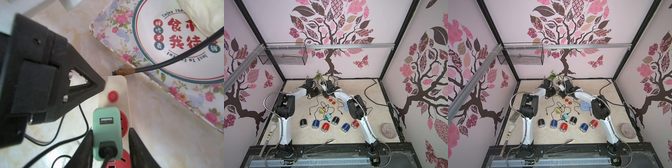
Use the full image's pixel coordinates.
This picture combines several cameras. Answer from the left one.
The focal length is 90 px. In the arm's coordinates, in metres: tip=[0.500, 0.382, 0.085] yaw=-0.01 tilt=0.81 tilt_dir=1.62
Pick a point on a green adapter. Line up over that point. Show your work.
Green adapter: at (107, 130)
Going straight down, the gripper lands at: (111, 134)
Error right in the picture ≈ -0.004 m
Error up in the picture ≈ 0.004 m
Picture right, in the arm's axes = (cos(yaw), sin(yaw)) = (cos(-0.01), sin(-0.01)) = (1.000, -0.010)
Picture up, in the arm's axes = (-sin(yaw), cos(yaw)) = (0.010, 1.000)
Move = error right × picture right + error up × picture up = -0.004 × (1.000, -0.010) + 0.004 × (0.010, 1.000) = (-0.004, 0.004) m
New position = tip + move = (0.500, 0.382) + (-0.004, 0.004) = (0.496, 0.386) m
Length of the move = √((-0.004)² + 0.004²) = 0.006 m
Lined up before moving (within 0.02 m)? 0.006 < 0.02, so yes
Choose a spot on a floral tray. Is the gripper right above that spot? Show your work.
Floral tray: at (111, 29)
Going straight down, the gripper lands at: (111, 134)
Error right in the picture ≈ -0.006 m
Error up in the picture ≈ 0.185 m
Picture right, in the arm's axes = (cos(yaw), sin(yaw)) = (cos(-0.01), sin(-0.01)) = (1.000, -0.010)
Picture up, in the arm's axes = (-sin(yaw), cos(yaw)) = (0.010, 1.000)
Move = error right × picture right + error up × picture up = -0.006 × (1.000, -0.010) + 0.185 × (0.010, 1.000) = (-0.004, 0.185) m
New position = tip + move = (0.500, 0.382) + (-0.004, 0.185) = (0.496, 0.567) m
Length of the move = √((-0.004)² + 0.185²) = 0.185 m
Lined up (within 0.02 m)? 0.185 ≥ 0.02, so no
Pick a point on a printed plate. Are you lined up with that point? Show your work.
Printed plate: at (191, 43)
Going straight down, the gripper lands at: (111, 134)
Error right in the picture ≈ 0.149 m
Error up in the picture ≈ 0.140 m
Picture right, in the arm's axes = (cos(yaw), sin(yaw)) = (cos(-0.01), sin(-0.01)) = (1.000, -0.010)
Picture up, in the arm's axes = (-sin(yaw), cos(yaw)) = (0.010, 1.000)
Move = error right × picture right + error up × picture up = 0.149 × (1.000, -0.010) + 0.140 × (0.010, 1.000) = (0.150, 0.139) m
New position = tip + move = (0.500, 0.382) + (0.150, 0.139) = (0.650, 0.521) m
Length of the move = √(0.150² + 0.139²) = 0.205 m
Lined up (within 0.02 m)? 0.205 ≥ 0.02, so no
